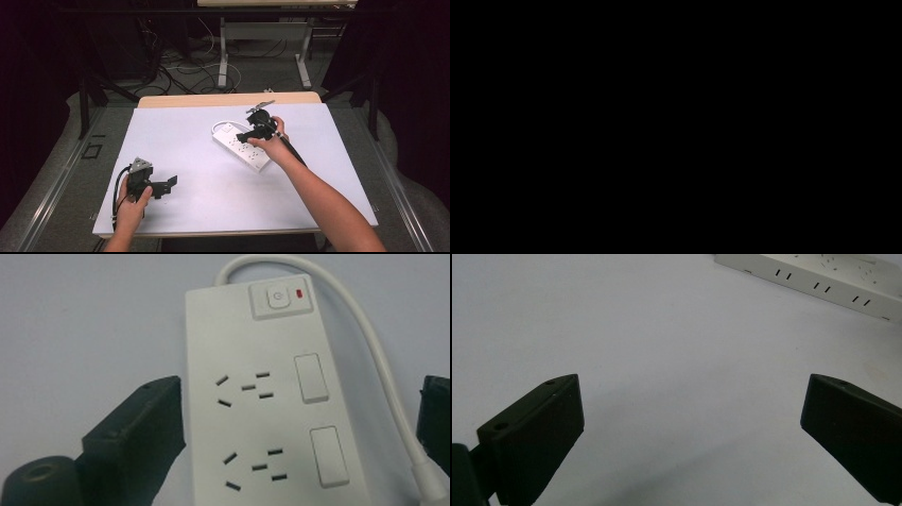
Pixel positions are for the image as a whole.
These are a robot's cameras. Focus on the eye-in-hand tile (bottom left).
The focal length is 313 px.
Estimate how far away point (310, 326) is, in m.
0.189
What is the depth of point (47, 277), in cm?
24.9
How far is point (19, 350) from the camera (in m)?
0.219
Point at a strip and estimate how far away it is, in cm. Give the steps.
Position in the image: (270, 439)
Edges: (192, 419), (346, 409)
Size in pixels = √((346 − 192)² + (419 − 409)²) = 154 px
Actual size ≈ 8.3 cm
Distance = focal length × actual size ÷ size in pixels = 313 × 8.3 ÷ 154 = 16.9 cm
